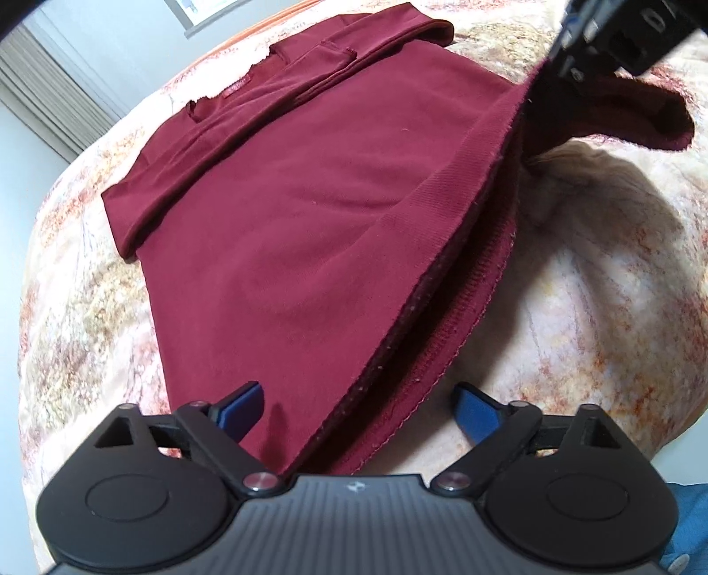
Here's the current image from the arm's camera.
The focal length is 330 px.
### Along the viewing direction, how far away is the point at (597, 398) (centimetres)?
13.2

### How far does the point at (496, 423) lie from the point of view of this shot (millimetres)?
103

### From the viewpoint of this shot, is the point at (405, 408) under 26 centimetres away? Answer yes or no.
Yes.

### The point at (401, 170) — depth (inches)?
9.2

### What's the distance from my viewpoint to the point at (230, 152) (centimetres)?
31.6

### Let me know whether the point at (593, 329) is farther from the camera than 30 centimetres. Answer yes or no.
No.

